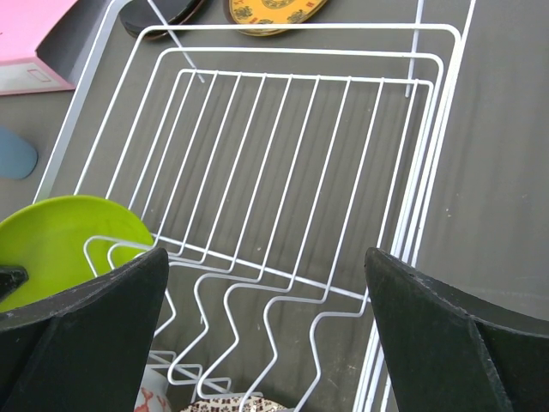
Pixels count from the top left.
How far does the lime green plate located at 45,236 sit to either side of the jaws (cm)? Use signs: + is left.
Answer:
18.5
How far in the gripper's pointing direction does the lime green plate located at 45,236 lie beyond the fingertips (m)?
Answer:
0.079
